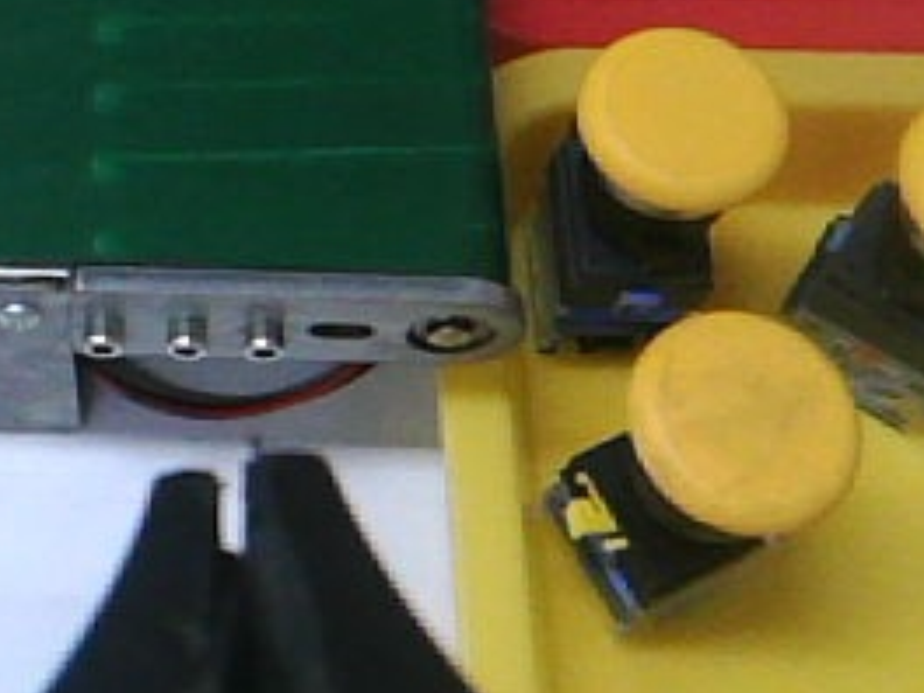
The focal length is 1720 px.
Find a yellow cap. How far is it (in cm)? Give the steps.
Position in the image: (684, 124)
Edge pixels: (621, 42), (741, 202)
Size in pixels = sqrt((741 - 621)^2 + (202 - 42)^2) = 200 px
True size ≈ 3.6 cm
Depth = focal length * true size / size in pixels = 1720 * 3.6 / 200 = 31.0 cm
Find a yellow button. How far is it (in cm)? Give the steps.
Position in the image: (740, 411)
Edge pixels: (631, 425), (859, 425)
Size in pixels = 859 - 631 = 228 px
True size ≈ 3.7 cm
Depth = focal length * true size / size in pixels = 1720 * 3.7 / 228 = 27.9 cm
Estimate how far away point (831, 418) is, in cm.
28.3
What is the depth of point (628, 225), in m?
0.326
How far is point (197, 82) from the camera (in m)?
0.319
